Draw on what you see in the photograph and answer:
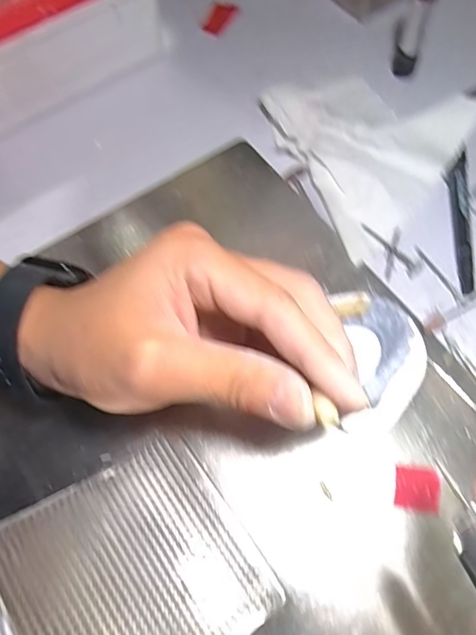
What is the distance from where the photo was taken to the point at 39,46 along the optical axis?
12.32 inches

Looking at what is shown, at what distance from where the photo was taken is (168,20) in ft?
1.308

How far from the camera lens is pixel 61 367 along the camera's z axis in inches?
7.63

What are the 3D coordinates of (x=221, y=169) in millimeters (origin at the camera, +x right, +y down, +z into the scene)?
(-11, -103, 332)

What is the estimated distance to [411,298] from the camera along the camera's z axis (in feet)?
0.934

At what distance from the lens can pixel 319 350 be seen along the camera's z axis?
165 mm

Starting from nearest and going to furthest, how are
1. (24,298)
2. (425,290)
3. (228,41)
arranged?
(24,298), (425,290), (228,41)

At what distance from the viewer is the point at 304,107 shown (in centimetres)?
33.3

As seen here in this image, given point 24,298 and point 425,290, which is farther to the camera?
point 425,290

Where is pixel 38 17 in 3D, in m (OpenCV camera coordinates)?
(-0.124, -0.188, 0.306)

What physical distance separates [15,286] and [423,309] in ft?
0.718

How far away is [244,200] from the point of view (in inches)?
12.82

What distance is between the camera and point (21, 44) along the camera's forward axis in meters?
0.303

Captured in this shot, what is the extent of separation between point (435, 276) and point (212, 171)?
165 mm

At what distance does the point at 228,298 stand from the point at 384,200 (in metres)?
0.173

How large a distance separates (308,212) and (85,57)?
193 millimetres

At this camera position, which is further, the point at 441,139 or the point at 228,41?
the point at 228,41

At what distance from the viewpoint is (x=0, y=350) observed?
0.211m

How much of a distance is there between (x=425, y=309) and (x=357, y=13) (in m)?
0.270

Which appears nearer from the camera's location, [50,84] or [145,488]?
[145,488]

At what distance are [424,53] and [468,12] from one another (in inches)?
2.23

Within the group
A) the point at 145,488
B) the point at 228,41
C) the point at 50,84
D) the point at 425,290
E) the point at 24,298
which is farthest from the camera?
the point at 228,41

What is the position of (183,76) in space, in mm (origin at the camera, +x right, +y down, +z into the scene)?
(-42, -191, 378)
